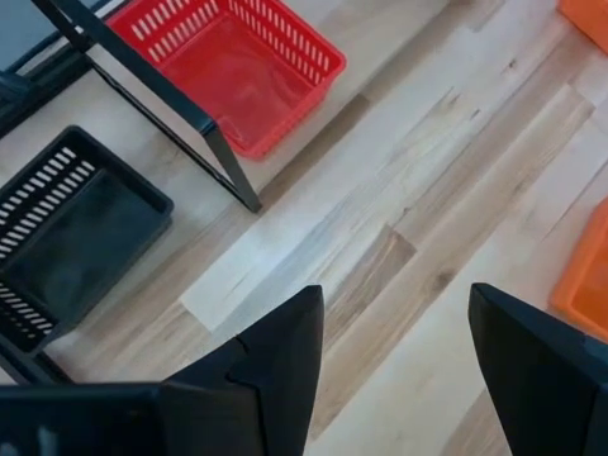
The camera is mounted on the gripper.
Which way should the camera pan to bring the black basket at [55, 238] to the centre of the view, left or right?
left
If arms enter from the left and right edges of the photo and the nearer arm always does the grasp, should the left arm take the black basket at [55, 238]?
yes
